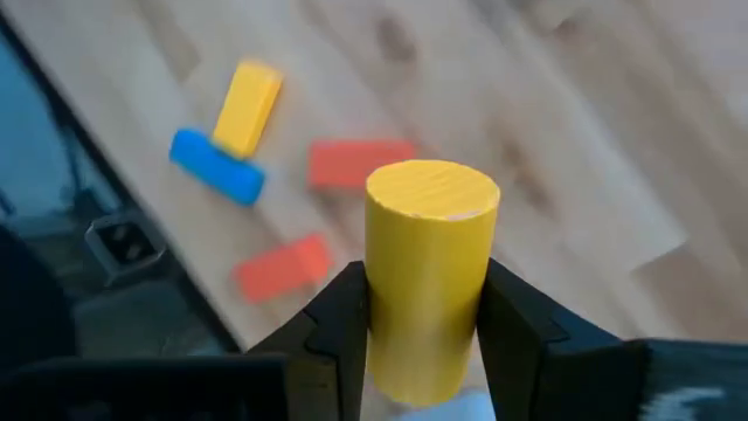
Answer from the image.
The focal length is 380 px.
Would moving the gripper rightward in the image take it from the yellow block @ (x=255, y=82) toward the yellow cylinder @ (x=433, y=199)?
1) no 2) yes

2

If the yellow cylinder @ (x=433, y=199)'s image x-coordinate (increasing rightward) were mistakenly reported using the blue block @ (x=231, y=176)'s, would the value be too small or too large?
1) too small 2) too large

1

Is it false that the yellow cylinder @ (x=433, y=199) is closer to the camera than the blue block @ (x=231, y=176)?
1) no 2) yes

1

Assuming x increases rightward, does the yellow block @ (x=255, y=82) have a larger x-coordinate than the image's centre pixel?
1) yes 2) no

2

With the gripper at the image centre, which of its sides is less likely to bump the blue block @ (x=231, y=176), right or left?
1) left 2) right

2

